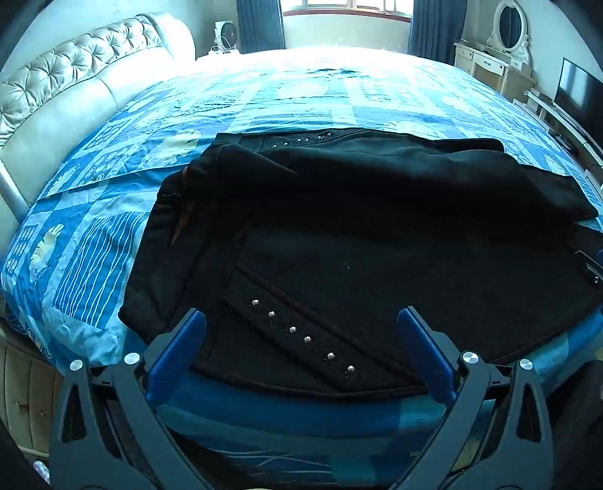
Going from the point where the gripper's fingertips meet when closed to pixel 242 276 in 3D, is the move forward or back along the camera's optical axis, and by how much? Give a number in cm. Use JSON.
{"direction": "forward", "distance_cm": 4.2}

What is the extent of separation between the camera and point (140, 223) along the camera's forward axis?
0.763 feet

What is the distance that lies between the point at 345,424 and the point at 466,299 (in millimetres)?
132

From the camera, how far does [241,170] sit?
8.34 inches

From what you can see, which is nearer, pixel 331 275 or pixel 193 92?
pixel 331 275

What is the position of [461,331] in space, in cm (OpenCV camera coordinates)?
(12.1, 6.6, 13.6)

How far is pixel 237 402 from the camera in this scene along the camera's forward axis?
126mm

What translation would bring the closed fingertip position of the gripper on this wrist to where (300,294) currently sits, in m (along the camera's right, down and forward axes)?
(0.000, 0.001, 0.031)

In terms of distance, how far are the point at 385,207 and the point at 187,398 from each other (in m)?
0.232

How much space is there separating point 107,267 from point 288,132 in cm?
30.5

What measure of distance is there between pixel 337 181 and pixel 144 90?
128.9 cm

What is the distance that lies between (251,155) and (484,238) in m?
0.249

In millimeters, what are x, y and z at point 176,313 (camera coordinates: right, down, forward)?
(-98, 54, 157)

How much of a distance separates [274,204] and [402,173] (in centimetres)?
12.6

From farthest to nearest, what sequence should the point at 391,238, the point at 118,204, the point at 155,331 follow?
the point at 118,204, the point at 391,238, the point at 155,331

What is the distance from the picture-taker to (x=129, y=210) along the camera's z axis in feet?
0.842

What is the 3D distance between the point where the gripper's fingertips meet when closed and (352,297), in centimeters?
4.6

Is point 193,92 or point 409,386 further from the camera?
point 193,92

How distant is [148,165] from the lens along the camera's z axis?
1.074ft

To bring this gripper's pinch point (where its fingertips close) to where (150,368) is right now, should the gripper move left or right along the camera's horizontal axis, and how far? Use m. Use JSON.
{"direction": "left", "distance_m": 0.053}

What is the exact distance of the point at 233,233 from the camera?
0.199 meters

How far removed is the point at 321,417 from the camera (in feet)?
0.392

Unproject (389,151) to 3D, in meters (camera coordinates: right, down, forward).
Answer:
(0.105, -0.110, 0.246)

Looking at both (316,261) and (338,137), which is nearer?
(316,261)

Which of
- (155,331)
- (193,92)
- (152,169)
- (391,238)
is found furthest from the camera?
(193,92)

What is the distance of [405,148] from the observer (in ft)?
0.810

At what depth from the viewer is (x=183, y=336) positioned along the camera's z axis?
86 millimetres
